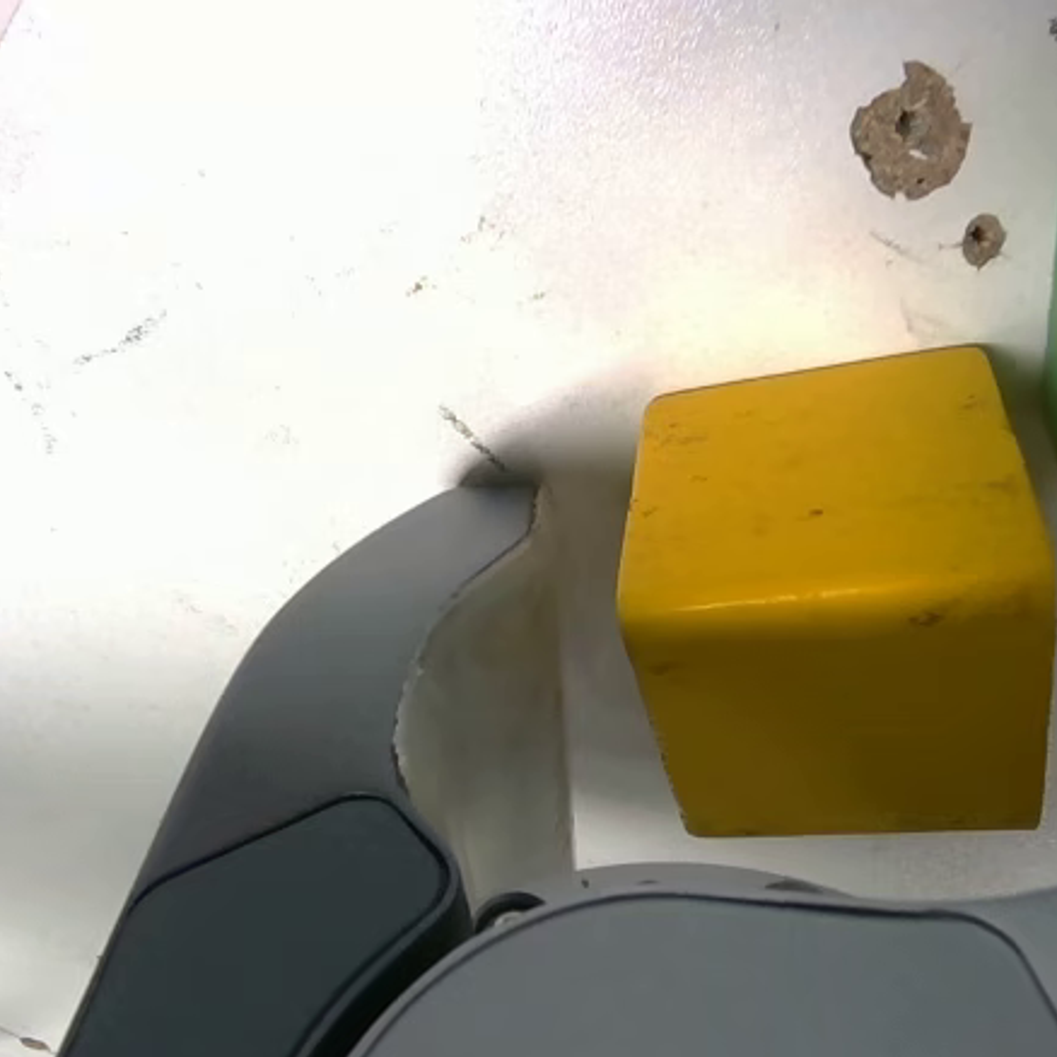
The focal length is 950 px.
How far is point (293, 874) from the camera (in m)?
0.07
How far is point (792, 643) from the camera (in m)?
0.09
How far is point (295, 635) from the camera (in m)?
0.09
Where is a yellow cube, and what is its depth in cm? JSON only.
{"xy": [838, 580], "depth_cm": 8.8}
